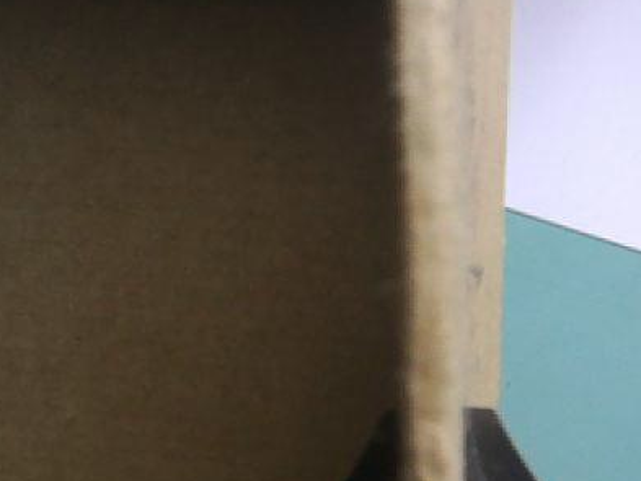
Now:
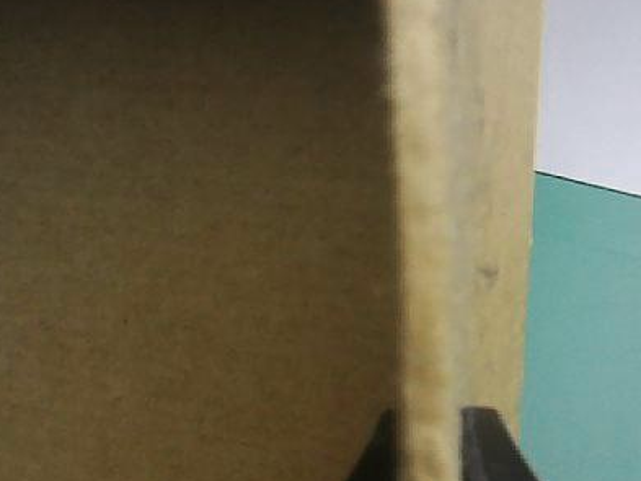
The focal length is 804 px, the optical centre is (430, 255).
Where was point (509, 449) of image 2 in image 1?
on the gripper
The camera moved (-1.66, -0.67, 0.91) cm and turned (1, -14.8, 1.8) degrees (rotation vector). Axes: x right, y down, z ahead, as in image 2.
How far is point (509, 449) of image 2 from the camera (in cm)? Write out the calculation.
Match in image 1: it moves with the camera, so can't triangulate
Depth ≈ 10.4 cm
